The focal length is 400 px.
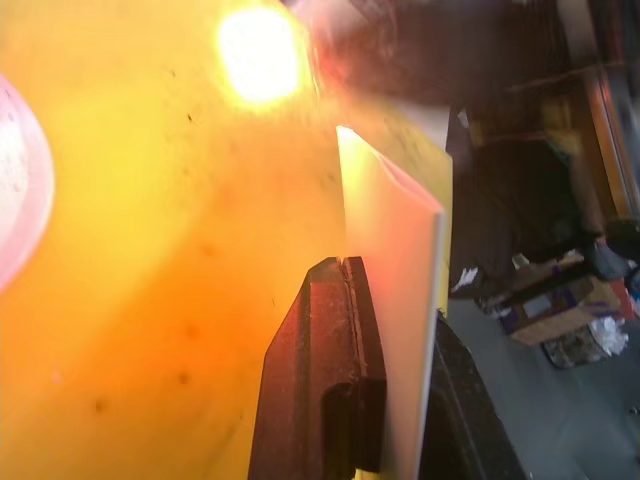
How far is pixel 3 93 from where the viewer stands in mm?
117

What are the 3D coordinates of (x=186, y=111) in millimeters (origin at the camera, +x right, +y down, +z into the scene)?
(-62, -60, 180)

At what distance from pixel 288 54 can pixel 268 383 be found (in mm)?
263

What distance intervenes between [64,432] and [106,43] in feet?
0.518

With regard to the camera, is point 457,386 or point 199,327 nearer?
point 457,386

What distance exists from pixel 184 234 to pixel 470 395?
115 millimetres

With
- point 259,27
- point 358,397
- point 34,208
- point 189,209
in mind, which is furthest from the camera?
point 259,27

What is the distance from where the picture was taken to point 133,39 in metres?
0.183

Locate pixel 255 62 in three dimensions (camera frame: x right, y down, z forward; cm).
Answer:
(-4.1, -11.0, 24.1)

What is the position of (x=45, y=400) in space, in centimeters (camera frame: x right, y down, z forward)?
(-6.7, 3.8, 9.4)

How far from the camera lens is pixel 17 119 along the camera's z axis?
4.57 inches

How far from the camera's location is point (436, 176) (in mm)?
323

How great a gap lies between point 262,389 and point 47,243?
9.1 cm

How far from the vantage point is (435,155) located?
345 mm

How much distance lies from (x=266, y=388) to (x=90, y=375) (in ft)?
0.222

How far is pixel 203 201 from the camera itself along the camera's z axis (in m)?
0.158

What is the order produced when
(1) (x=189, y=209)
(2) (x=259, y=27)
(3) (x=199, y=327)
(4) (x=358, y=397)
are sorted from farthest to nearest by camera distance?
(2) (x=259, y=27), (1) (x=189, y=209), (3) (x=199, y=327), (4) (x=358, y=397)

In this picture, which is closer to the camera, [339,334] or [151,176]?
[339,334]

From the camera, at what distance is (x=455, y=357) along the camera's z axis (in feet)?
0.211

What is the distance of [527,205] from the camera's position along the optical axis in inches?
32.96

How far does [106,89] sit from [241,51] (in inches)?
4.08

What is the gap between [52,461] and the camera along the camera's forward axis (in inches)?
3.50

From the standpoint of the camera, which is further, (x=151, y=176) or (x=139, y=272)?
(x=151, y=176)
